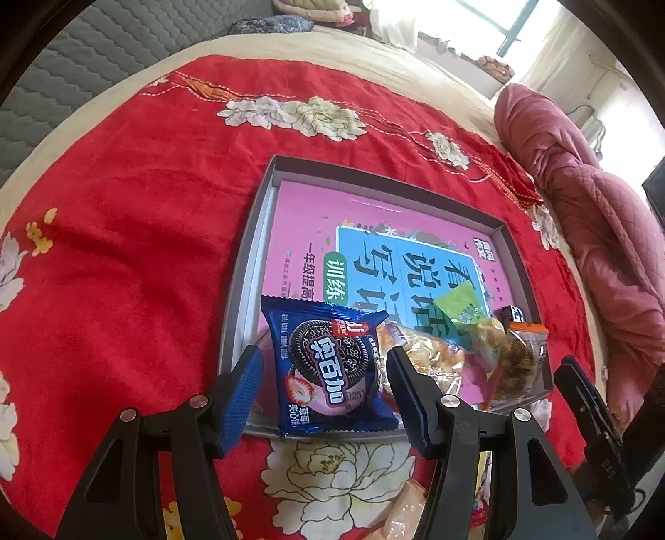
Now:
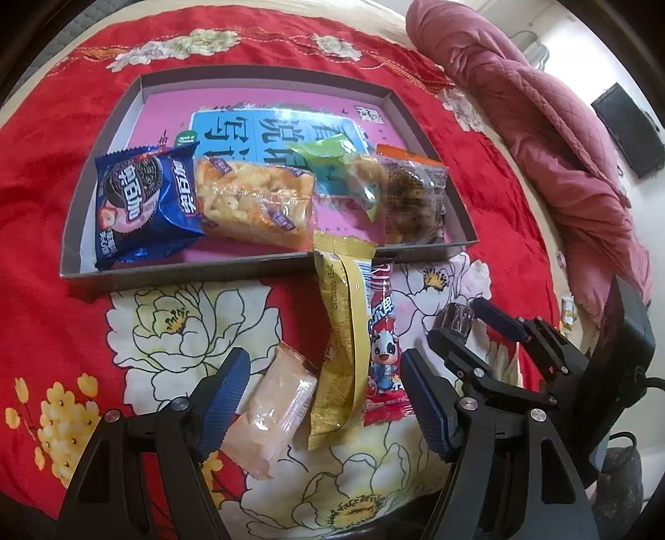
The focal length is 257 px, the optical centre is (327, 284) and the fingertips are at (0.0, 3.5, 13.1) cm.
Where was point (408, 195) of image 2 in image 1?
[521, 366]
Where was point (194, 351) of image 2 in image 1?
[341, 485]
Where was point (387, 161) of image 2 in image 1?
[513, 334]
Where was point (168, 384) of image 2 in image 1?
[315, 510]
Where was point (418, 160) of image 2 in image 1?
[532, 330]
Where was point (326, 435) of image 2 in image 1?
out of view
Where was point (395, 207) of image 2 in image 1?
[508, 374]
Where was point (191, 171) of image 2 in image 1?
[377, 345]
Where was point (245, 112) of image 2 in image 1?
[388, 239]
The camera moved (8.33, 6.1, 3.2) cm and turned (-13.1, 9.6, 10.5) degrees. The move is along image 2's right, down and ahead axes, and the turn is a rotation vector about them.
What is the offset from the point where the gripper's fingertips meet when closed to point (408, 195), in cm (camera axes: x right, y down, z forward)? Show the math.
Same point in image 1: (521, 366)
Lens distortion: too large to triangulate
Depth ≈ 16.5 cm
Right of the camera ≈ 5.7 cm
Down from the camera ≈ -6.2 cm
From the fingertips = (right, down, depth) - fingertips = (5.7, -6.2, 16.5) - (0.0, 3.5, 13.1) = (5.7, -9.7, 3.4) cm
Between the fingers? no
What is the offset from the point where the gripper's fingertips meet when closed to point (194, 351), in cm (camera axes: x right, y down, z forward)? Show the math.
Same point in image 1: (341, 485)
Lens distortion: too large to triangulate
Depth ≈ 12.8 cm
Right of the camera ≈ -7.5 cm
Down from the camera ≈ 3.8 cm
From the fingertips = (right, down, depth) - fingertips = (-7.5, 3.8, 12.8) - (0.0, 3.5, 13.1) = (-7.5, 0.3, -0.3) cm
Between the fingers? no
